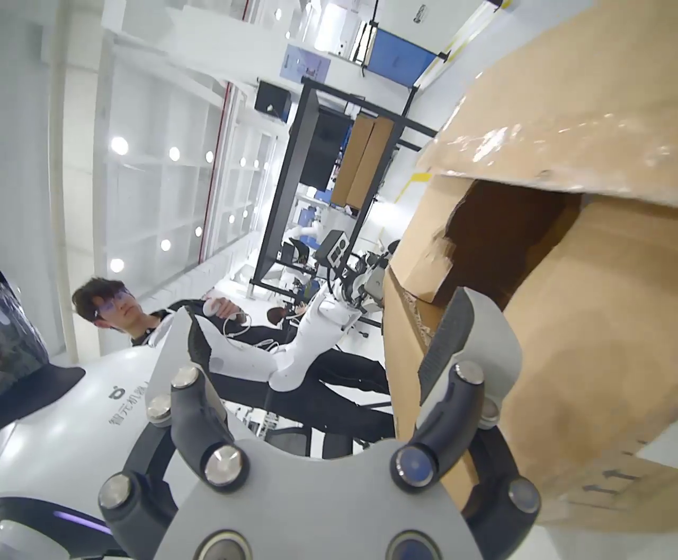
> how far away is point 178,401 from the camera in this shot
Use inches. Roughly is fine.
3 in.
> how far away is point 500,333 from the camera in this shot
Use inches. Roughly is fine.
3 in.
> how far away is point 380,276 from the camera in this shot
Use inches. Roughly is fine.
17 in.
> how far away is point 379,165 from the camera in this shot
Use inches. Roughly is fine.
35 in.
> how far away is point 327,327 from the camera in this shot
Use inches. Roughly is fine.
25 in.
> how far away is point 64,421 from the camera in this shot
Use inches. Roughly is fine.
12 in.
